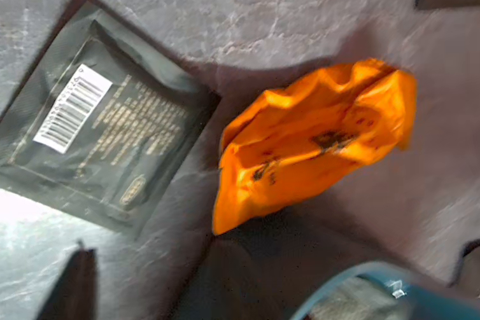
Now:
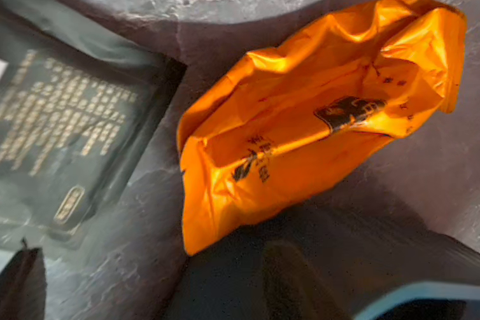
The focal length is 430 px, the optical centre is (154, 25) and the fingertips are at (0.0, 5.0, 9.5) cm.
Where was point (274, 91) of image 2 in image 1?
[280, 120]
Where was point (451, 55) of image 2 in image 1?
[406, 105]
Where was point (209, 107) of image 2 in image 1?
[240, 125]
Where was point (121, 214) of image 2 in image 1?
[164, 204]
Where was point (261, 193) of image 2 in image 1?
[270, 192]
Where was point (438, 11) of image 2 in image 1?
[398, 72]
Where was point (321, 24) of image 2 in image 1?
[315, 75]
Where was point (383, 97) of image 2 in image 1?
[357, 132]
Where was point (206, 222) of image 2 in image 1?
[230, 210]
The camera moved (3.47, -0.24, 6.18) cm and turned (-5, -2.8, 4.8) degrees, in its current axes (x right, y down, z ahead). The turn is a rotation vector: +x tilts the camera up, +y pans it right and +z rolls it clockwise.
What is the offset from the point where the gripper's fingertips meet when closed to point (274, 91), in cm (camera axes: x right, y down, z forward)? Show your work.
Match in image 1: (280, 120)
Lens distortion: small
Without the rotation = (280, 120) rotated by (5, 2.8, -4.8) degrees = (307, 71)
Shift in x = 307 − 274 = 33 px
Pixels from centre = 307 − 154 = 153 px
Depth = (focal length × move right − pixels from centre × move ahead) ÷ shift = (430 × 3.47 − 153 × 6.18) ÷ 33 = (1492.1 − 945.54) ÷ 33 = 546.56 ÷ 33 = 16.6 cm
Right of the camera = (x − centre x) × depth ÷ focal length = (274 − 154) × 16.6 ÷ 430 = 4.6 cm
Down from the camera = (y − centre y) × depth ÷ focal length = (91 − 25) × 16.6 ÷ 430 = 2.5 cm
From the fingertips = (right, down, depth) − fingertips = (4.6, 2.5, 16.6) − (0.0, 5.0, 9.5) = (4.6, -2.5, 7.1) cm
If I closed now, would that point be between the fingertips? no
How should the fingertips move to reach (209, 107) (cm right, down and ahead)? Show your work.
Match in image 1: (240, 125)
Lens distortion: small
Without the rotation = (240, 125) rotated by (5, 2.8, -4.8) degrees = (267, 79)
Shift in x = 267 − 209 = 58 px
Pixels from centre = 267 − 154 = 113 px
Depth = (focal length × move right − pixels from centre × move ahead) ÷ shift = (430 × 3.47 − 113 × 6.18) ÷ 58 = (1492.1 − 698.34) ÷ 58 = 793.76 ÷ 58 = 13.7 cm
Right of the camera = (x − centre x) × depth ÷ focal length = (209 − 154) × 13.7 ÷ 430 = 1.8 cm
Down from the camera = (y − centre y) × depth ÷ focal length = (107 − 25) × 13.7 ÷ 430 = 2.6 cm
From the fingertips = (right, down, depth) − fingertips = (1.8, 2.6, 13.7) − (0.0, 5.0, 9.5) = (1.8, -2.4, 4.2) cm
If I closed now, would that point be between the fingertips? no
